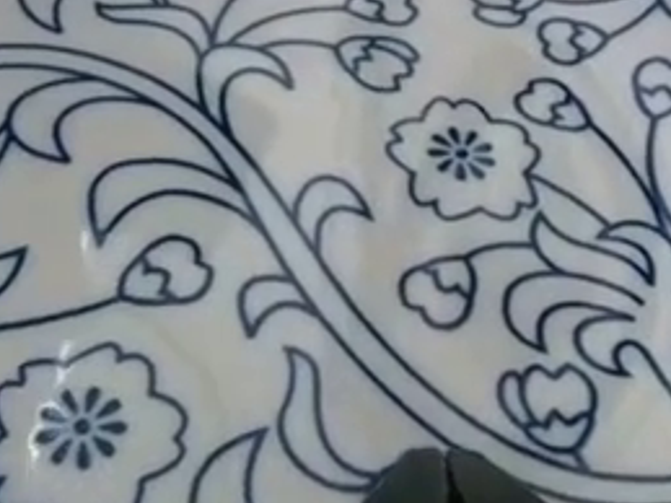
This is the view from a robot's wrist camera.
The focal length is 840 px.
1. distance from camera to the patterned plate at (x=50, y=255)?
13.0 centimeters
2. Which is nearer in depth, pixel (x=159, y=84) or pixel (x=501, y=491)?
Pixel (x=501, y=491)
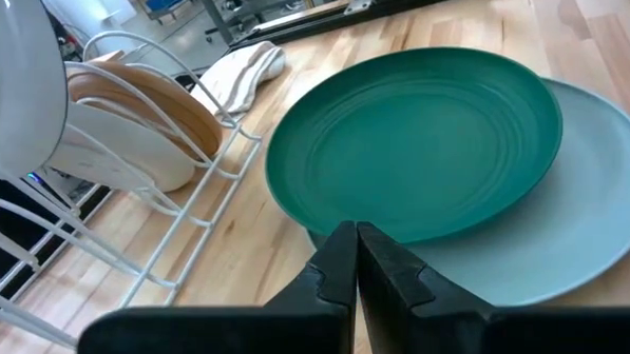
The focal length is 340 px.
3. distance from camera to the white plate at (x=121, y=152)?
34.3 centimeters
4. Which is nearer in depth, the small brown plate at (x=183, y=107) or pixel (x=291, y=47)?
The small brown plate at (x=183, y=107)
